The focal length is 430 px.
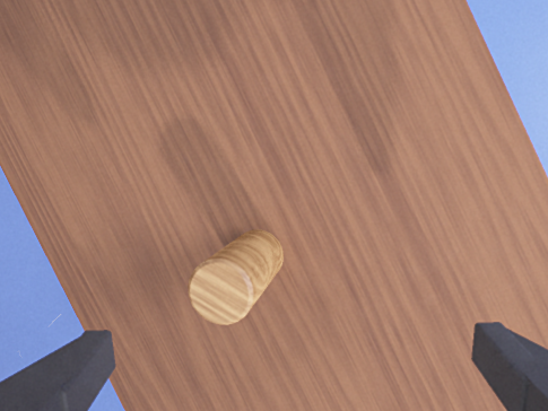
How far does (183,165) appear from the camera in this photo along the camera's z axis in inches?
7.37

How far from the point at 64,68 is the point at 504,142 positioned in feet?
0.614

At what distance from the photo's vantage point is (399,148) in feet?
0.542

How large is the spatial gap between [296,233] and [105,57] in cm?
11.3

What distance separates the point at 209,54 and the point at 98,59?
0.051 meters

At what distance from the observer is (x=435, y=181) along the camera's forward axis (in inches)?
6.45

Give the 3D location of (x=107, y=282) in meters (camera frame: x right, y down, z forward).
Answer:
(-0.078, 0.036, 0.204)

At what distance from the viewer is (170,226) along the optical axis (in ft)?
0.633

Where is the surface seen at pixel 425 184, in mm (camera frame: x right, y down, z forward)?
(59, -8, 165)

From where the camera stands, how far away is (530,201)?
15.7cm

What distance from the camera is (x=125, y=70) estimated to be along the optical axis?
18.7 centimetres

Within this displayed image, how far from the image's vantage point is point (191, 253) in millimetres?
192

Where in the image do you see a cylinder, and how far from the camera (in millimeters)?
(235, 277), 136 millimeters

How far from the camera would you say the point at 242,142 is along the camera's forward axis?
7.07 inches

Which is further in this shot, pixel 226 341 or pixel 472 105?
pixel 226 341

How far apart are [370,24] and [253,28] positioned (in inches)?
1.82
